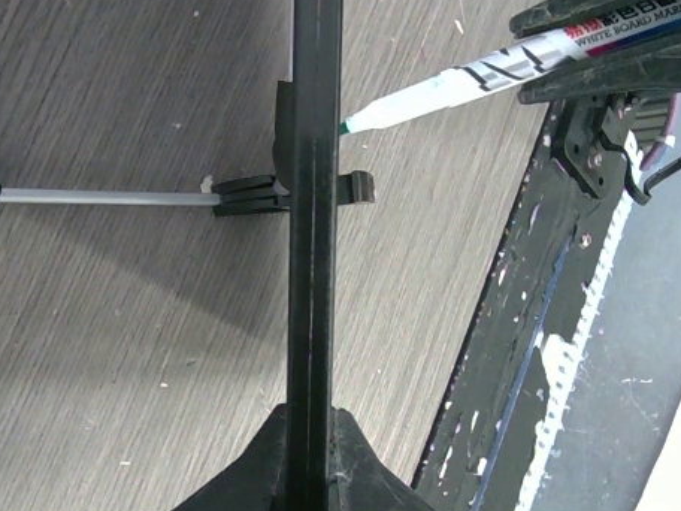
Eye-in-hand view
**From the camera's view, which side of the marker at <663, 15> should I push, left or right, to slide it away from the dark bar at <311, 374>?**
left

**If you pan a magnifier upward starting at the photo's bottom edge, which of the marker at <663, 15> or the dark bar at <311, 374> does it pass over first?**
the dark bar

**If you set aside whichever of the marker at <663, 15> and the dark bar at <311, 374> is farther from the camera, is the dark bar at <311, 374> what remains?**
yes

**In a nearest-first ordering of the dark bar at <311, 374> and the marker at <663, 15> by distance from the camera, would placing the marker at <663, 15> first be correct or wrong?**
wrong

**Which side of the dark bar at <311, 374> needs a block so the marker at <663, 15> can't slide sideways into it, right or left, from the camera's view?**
right

